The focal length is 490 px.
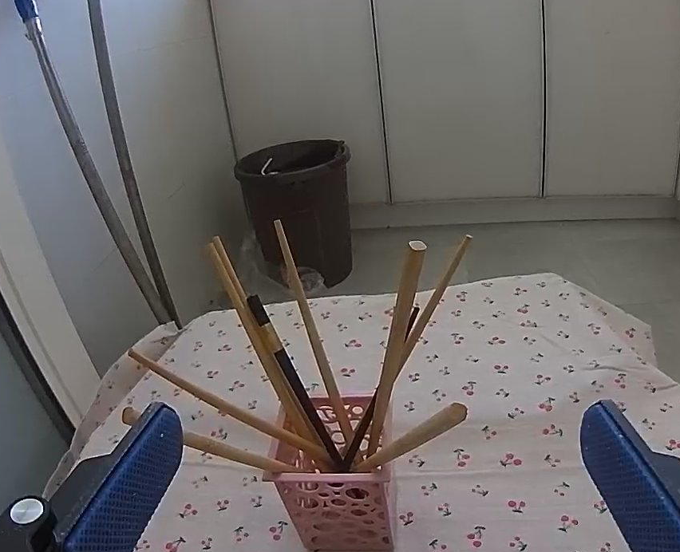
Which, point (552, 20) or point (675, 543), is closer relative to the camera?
point (675, 543)

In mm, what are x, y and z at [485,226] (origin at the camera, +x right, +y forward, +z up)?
(396, 1300, 137)

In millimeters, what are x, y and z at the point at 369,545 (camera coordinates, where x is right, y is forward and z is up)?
(17, 319, -195)

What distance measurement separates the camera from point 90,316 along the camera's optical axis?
69.3 cm

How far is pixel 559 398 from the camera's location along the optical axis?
16.08 inches

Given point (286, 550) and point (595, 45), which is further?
point (595, 45)

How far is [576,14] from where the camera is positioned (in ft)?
3.135

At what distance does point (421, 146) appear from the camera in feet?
3.949

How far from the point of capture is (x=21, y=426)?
16.44 inches

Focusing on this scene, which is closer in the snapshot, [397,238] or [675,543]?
[675,543]

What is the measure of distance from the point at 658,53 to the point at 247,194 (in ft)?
3.509

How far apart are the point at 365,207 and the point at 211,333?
31.38 inches

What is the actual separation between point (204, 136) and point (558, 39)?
2.883 ft

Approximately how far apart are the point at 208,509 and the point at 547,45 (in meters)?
1.156

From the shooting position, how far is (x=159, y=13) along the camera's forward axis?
2.845ft

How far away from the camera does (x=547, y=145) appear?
3.762ft

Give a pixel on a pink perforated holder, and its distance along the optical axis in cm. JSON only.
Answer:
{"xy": [340, 503], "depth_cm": 28.7}

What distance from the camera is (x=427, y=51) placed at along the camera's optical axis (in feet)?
3.518

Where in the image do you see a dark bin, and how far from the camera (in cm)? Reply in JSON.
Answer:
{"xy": [296, 204], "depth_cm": 101.9}
